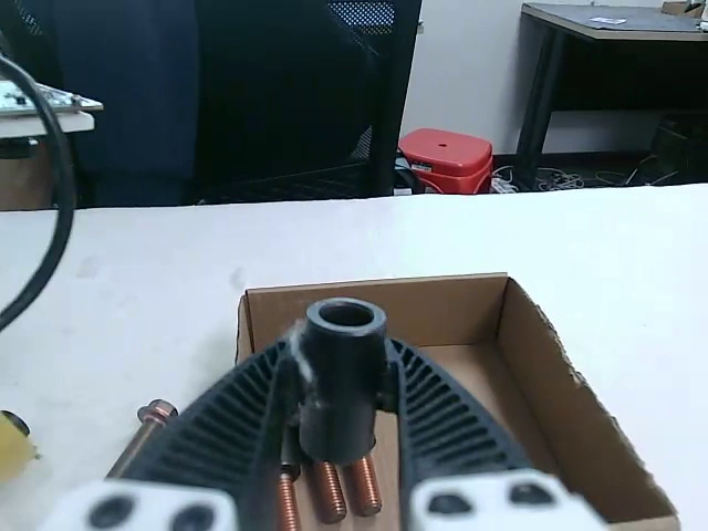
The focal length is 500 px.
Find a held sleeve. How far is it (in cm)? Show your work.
Pixel: (337, 387)
Endpoints: (304, 384), (388, 377)
Size in the image = √((388 - 304)² + (384 - 377)²) = 84 px
Physical size ≈ 2.1 cm
Distance = focal length · physical size / size in the image = 500 · 2.1 / 84 = 12.5 cm
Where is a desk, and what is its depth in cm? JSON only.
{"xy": [620, 22], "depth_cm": 145.0}
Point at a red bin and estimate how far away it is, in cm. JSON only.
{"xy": [445, 158], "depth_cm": 123.1}
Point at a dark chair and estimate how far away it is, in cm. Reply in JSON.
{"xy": [300, 90], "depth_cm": 55.2}
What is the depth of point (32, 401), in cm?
26.1
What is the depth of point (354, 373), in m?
0.118
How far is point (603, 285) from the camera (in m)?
0.352
